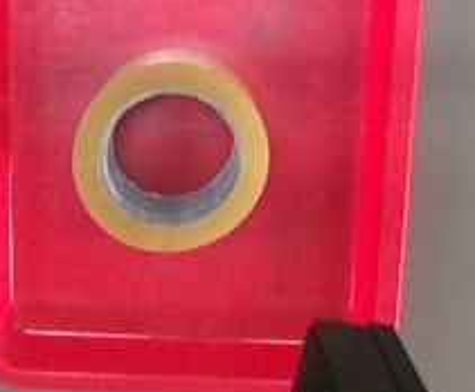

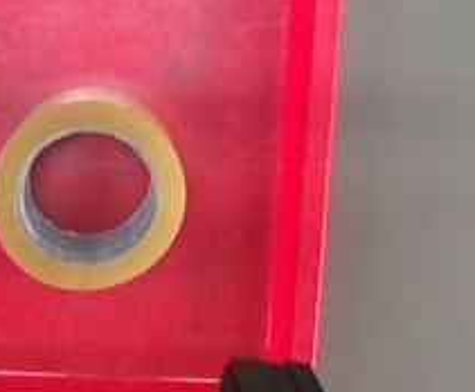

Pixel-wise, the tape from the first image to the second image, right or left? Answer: left
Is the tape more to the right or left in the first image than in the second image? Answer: right
